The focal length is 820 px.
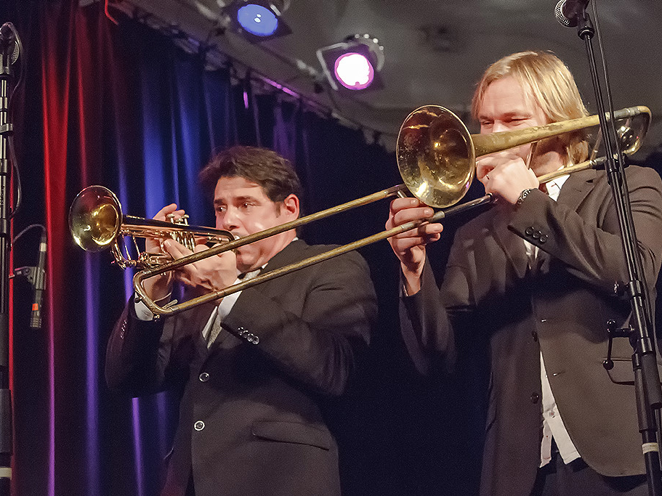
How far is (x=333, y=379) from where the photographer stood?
2.61 metres

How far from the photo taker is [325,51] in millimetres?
3756

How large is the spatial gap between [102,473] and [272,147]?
1549 mm

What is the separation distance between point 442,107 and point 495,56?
126 cm

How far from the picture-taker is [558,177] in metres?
2.52

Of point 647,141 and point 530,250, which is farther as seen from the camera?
point 647,141

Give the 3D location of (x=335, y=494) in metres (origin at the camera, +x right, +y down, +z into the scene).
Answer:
(0.01, 0.76, 2.53)

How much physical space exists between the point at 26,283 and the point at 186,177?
0.82 metres

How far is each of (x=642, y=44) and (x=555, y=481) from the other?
6.52ft

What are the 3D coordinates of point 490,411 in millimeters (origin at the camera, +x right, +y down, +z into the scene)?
(461, 474, 2388)

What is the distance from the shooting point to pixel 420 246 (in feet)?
8.33

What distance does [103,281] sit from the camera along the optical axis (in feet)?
11.2

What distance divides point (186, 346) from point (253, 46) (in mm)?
1577

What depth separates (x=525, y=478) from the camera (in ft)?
7.19

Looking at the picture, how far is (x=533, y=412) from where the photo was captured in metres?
2.24

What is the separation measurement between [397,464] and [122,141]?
1.79 m

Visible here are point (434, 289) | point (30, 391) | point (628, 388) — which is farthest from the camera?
point (30, 391)

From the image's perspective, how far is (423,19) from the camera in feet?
12.1

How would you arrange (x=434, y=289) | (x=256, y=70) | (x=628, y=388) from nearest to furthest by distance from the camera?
(x=628, y=388)
(x=434, y=289)
(x=256, y=70)

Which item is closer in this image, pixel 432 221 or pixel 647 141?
pixel 432 221

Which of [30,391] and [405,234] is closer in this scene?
[405,234]

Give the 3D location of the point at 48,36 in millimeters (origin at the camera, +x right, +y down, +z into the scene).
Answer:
(-1231, -921, 3580)

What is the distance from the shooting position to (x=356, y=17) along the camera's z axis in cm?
375
